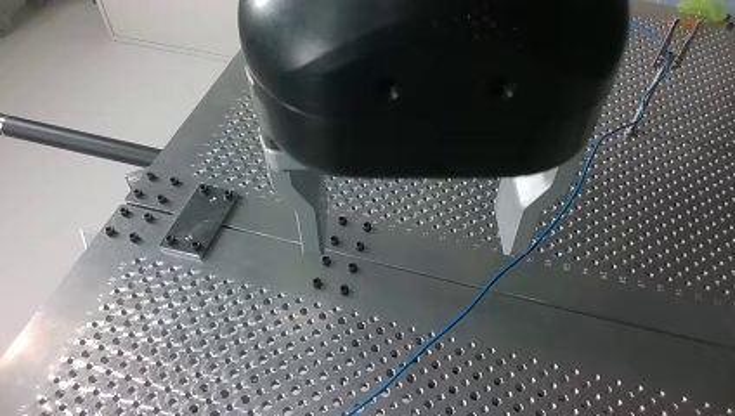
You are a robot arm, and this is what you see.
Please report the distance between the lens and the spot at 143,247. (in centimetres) 57.7
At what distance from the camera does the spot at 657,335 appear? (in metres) 0.530
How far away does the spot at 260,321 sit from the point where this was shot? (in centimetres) 52.3
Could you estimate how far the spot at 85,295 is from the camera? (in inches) 21.0
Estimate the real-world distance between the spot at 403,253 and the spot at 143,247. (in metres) 0.285
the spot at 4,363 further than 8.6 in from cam Yes.
